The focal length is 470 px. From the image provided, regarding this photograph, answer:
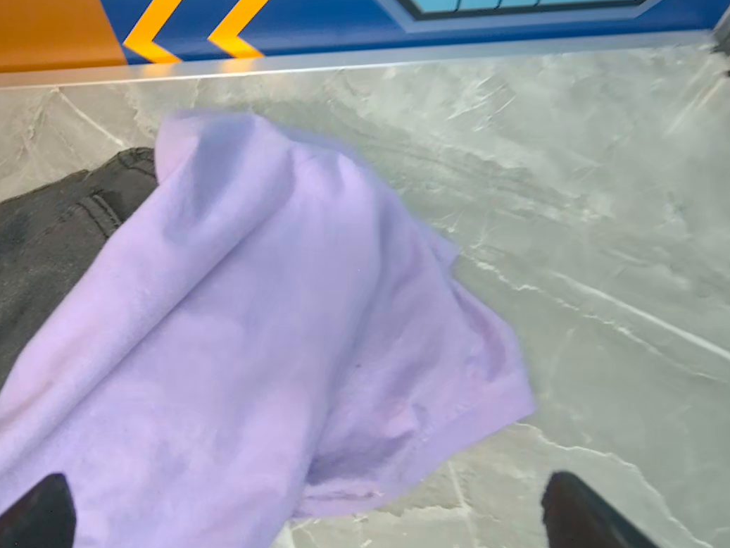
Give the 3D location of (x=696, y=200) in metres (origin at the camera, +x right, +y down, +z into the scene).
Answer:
(0.238, -0.053, 0.374)

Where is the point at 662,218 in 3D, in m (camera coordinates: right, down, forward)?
(0.210, -0.040, 0.366)

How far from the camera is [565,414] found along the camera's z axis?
307mm

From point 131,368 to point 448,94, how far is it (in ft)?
1.061

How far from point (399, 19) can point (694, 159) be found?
0.865ft

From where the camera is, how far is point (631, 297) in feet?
1.114

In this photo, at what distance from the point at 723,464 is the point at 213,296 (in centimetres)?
29.5

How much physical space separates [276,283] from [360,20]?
0.290 meters

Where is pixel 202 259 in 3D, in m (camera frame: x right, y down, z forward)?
(-0.082, -0.007, 0.228)

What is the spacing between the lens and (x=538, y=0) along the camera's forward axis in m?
0.436

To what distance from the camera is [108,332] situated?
208mm

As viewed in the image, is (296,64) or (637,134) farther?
(296,64)

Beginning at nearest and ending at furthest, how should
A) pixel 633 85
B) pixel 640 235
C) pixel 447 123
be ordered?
pixel 640 235 < pixel 447 123 < pixel 633 85

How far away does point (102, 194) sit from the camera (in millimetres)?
245

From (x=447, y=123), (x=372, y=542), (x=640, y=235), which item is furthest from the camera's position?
(x=447, y=123)

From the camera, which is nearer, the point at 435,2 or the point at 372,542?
the point at 372,542

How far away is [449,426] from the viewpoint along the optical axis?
0.291 meters

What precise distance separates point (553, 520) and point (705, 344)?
0.940ft

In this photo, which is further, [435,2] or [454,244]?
[435,2]

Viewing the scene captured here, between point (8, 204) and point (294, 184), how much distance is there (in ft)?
0.581

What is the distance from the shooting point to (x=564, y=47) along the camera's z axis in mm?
442

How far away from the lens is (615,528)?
0.277ft

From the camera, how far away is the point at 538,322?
1.082 ft
